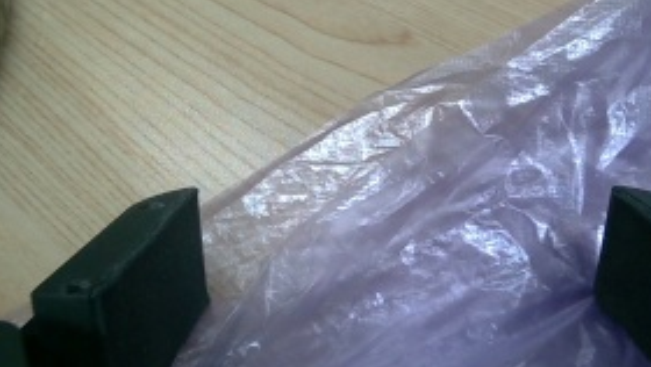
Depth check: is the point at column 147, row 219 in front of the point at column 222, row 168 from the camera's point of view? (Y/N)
Y
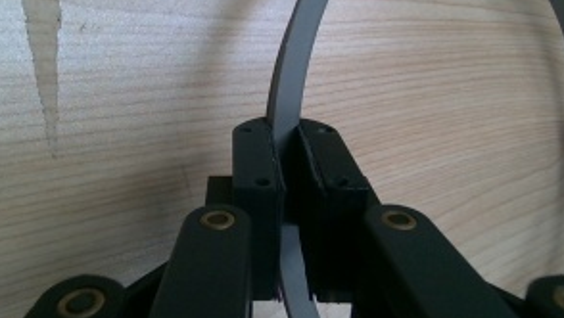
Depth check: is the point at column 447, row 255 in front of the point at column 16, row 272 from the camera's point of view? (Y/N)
Y
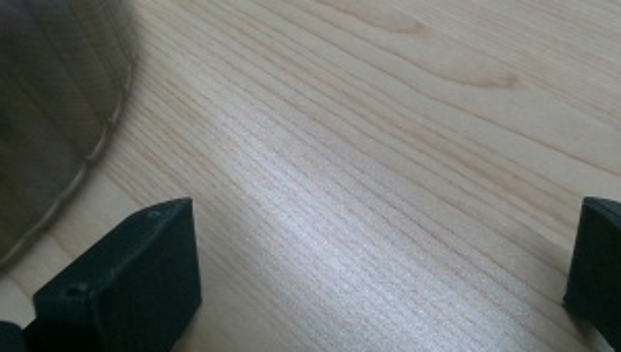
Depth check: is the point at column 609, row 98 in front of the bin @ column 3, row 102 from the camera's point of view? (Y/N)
N
